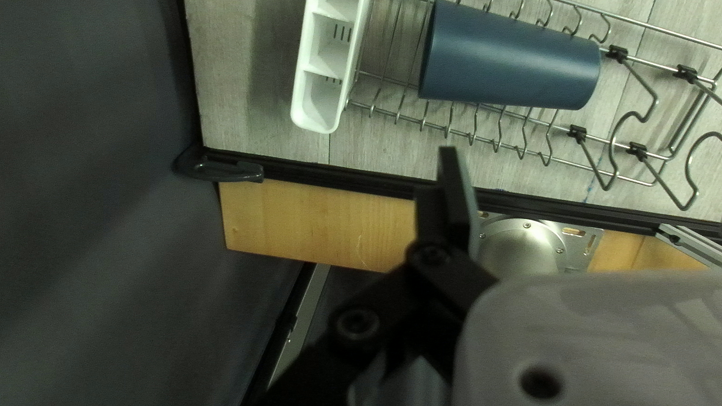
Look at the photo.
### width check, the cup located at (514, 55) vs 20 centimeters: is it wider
no

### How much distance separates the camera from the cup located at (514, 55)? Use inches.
15.7 inches

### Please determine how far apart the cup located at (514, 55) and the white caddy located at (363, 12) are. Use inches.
5.2 inches

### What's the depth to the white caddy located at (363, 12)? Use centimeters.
39.6 centimeters

